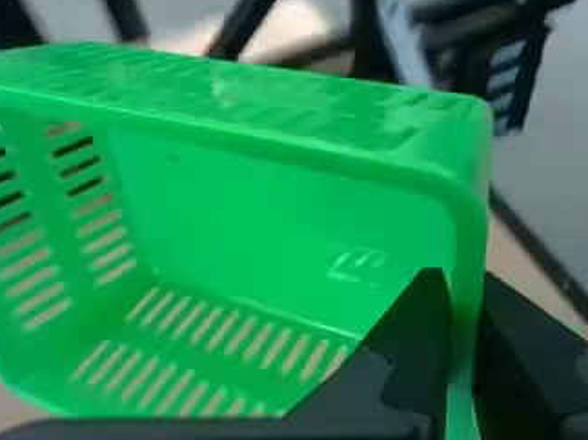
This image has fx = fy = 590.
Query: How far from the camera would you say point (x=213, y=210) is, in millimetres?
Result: 199 millimetres
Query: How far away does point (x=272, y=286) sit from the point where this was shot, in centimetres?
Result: 20.5 centimetres
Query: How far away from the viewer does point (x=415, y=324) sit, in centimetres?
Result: 8.0 centimetres
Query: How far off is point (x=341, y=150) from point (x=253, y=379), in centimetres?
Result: 11.8 centimetres
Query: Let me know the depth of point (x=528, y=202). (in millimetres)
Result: 1444 millimetres
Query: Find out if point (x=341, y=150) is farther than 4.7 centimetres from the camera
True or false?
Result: true
